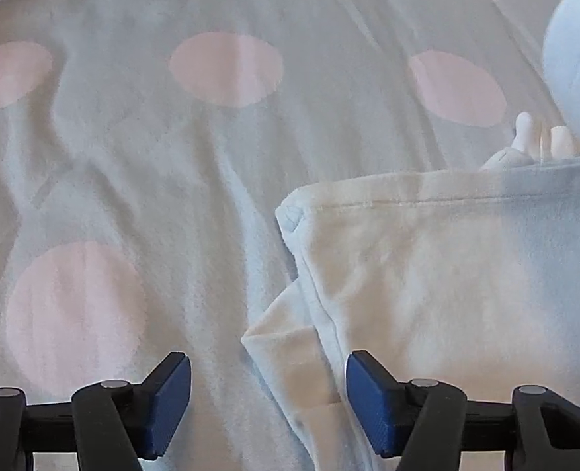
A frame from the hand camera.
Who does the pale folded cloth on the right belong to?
The photo doesn't show who owns it.

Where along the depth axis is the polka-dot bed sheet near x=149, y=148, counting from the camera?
24.7 cm

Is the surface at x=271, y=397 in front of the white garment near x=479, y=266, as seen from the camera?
yes

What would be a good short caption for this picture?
Folded white cloth on dotted fabric

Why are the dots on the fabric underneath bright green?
They're pale pink, not green.

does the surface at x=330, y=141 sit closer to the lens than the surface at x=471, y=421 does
no

